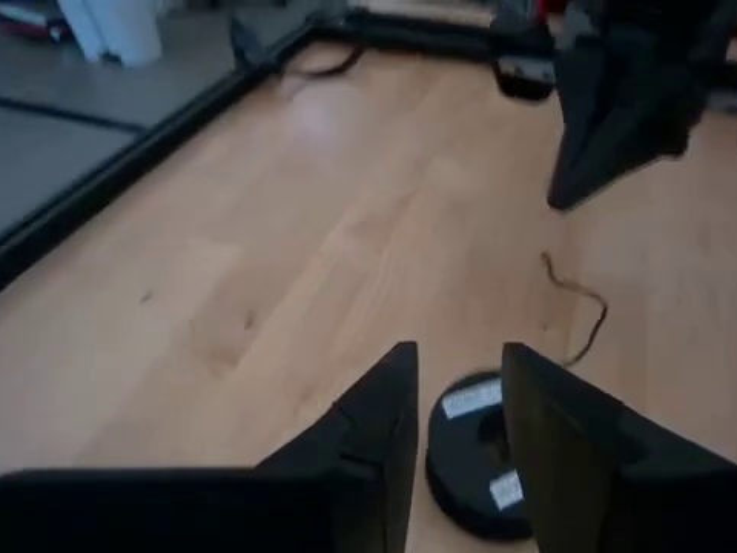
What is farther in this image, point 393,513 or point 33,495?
point 393,513

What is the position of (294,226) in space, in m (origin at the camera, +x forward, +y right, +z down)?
(0.370, -0.053, -0.036)

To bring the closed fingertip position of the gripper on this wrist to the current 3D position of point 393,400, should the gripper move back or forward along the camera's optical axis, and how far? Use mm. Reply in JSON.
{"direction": "back", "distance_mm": 31}

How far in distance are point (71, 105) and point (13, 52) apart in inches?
29.43

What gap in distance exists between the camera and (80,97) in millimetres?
2296

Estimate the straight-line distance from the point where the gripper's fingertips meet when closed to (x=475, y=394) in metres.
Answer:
0.127

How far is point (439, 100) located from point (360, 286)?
0.267m

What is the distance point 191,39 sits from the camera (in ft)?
8.969

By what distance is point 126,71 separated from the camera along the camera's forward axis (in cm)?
247.9

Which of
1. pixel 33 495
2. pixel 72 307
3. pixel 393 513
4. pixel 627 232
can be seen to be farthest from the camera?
pixel 627 232

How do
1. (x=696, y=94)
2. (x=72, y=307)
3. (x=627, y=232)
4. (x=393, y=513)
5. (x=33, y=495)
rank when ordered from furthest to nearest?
(x=627, y=232), (x=72, y=307), (x=696, y=94), (x=393, y=513), (x=33, y=495)

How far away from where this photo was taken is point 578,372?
0.268 m

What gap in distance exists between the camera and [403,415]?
0.073 m

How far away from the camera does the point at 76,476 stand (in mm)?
38

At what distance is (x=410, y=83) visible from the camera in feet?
1.741

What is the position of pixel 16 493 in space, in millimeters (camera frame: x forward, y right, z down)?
(38, -25, 15)

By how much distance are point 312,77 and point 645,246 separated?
0.383m

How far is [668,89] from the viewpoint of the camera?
0.725 ft

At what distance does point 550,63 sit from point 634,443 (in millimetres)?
274

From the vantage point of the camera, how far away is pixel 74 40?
8.920ft

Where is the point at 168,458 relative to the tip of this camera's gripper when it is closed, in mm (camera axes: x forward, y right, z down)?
(142, -118, 68)

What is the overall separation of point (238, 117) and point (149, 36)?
248.0 centimetres

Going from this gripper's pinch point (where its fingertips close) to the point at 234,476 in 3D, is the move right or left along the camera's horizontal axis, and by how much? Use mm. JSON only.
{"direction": "left", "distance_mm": 31}

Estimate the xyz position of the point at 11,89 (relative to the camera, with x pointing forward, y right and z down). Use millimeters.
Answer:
(2363, -1570, -826)

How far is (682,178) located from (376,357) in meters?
0.310

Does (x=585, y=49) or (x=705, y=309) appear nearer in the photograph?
(x=585, y=49)
